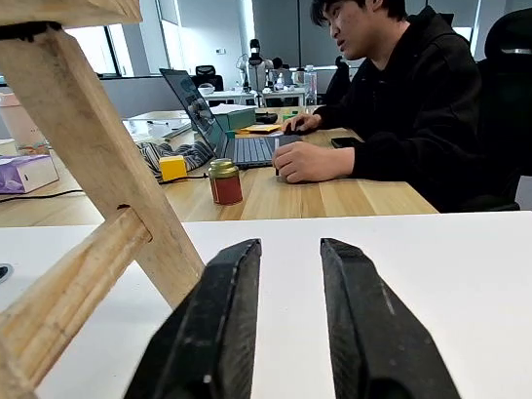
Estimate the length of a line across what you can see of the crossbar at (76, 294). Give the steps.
Real size ≈ 2.4 cm
Edges: (47, 271), (95, 308)
Size in the image = √((95 − 47)² + (308 − 271)²) = 61 px
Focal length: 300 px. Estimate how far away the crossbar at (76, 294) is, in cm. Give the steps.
Depth = focal length × real size ÷ size in the image = 300 × 2.4 ÷ 61 = 11.8 cm
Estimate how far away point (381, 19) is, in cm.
79.0
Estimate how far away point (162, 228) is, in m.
0.169
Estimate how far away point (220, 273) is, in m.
0.071
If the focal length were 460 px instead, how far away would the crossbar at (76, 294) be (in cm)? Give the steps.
Depth = focal length × real size ÷ size in the image = 460 × 2.4 ÷ 61 = 18.1 cm
